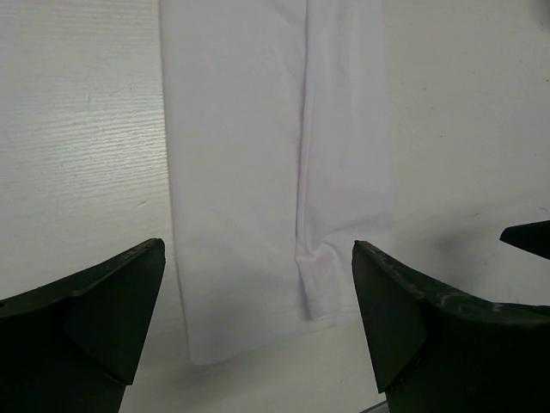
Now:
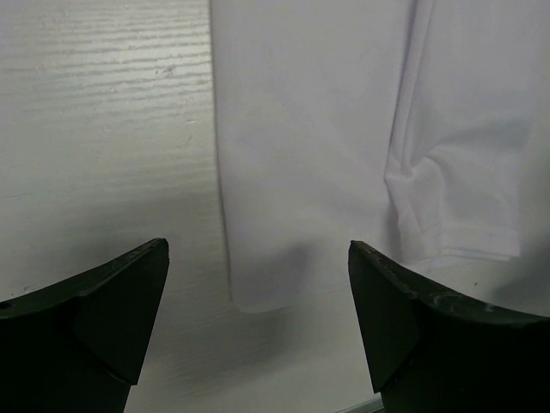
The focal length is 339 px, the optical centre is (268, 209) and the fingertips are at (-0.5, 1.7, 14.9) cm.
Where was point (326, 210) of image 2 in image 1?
[254, 285]
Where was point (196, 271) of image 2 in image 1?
[159, 337]
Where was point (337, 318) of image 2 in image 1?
[269, 367]
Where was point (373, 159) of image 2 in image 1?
[284, 248]
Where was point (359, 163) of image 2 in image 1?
[275, 251]
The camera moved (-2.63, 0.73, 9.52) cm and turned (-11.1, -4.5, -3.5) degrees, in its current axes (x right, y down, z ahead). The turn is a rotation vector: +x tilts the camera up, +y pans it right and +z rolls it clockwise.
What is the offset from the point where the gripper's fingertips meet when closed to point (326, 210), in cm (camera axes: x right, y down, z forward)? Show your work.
Same point in image 1: (254, 285)
Lens distortion: small
Corrected for the turn = (254, 285) rotated by (11.1, 4.5, 3.5) degrees = (278, 218)
Disparity in x = 278 - 326 = -48 px
Pixels from centre = 278 - 268 = 10 px
Depth = (focal length * move right - pixels from centre * move ahead) / disparity = (339 * (-2.63) - 10 * 9.52) / (-48) = (-891.57 - 95.2) / (-48) = -986.77 / (-48) = 20.6 cm
Right of the camera = (x - centre x) * depth / focal length = (326 - 268) * 20.6 / 339 = 3.5 cm
Down from the camera = (y - centre y) * depth / focal length = (210 - 209) * 20.6 / 339 = 0.1 cm
Offset = (right, down, depth) - fingertips = (3.5, 0.1, 20.6) - (-0.5, 1.7, 14.9) = (4.0, -1.6, 5.7) cm
Between the fingers? no
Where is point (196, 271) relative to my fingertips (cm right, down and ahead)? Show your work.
Same point in image 1: (159, 337)
Lens distortion: small, but there's too little parallax to triangulate reliably
Estimated depth ≈ 18.4 cm
Right of the camera = (x - centre x) * depth / focal length = (196 - 268) * 18.4 / 339 = -3.9 cm
Down from the camera = (y - centre y) * depth / focal length = (271 - 209) * 18.4 / 339 = 3.4 cm
Offset = (right, down, depth) - fingertips = (-3.9, 3.4, 18.4) - (-0.5, 1.7, 14.9) = (-3.4, 1.7, 3.5) cm
Between the fingers? no
